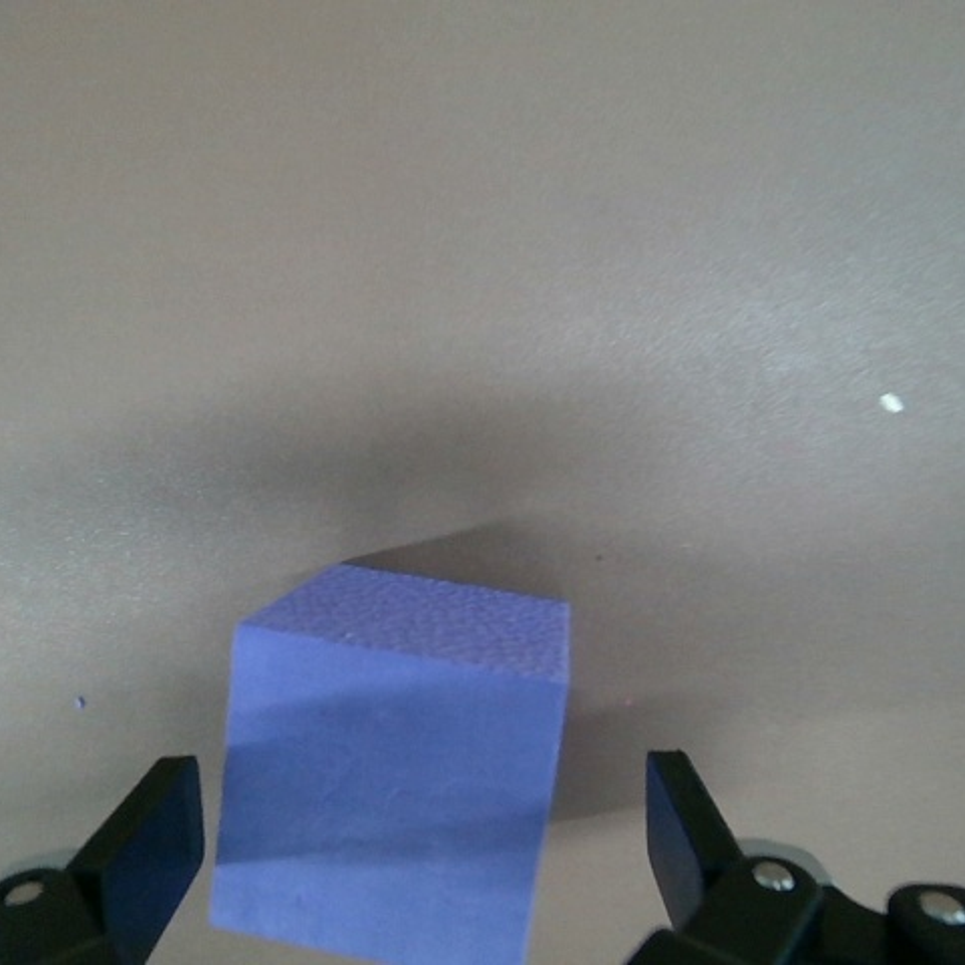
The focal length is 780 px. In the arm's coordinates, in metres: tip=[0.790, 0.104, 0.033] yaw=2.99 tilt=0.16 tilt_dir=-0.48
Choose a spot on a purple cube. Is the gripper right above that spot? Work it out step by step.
Purple cube: at (391, 775)
Going straight down, the gripper lands at: (423, 768)
Gap right in the picture ~ -0.001 m
Gap up in the picture ~ 0.009 m
Picture right, in the arm's axes = (cos(yaw), sin(yaw)) = (cos(2.99), sin(2.99)) = (-0.989, 0.151)
Picture up, in the arm's axes = (-sin(yaw), cos(yaw)) = (-0.151, -0.989)
Move = gap right * picture right + gap up * picture up = -0.001 * (-0.989, 0.151) + 0.009 * (-0.151, -0.989) = (0.000, -0.009) m
New position = tip + move = (0.790, 0.104) + (0.000, -0.009) = (0.790, 0.095) m
Distance to move = sqrt(0.000**2 + (-0.009)**2) = 0.009 m
Lined up (within 0.02 m)? 0.009 < 0.02, so yes
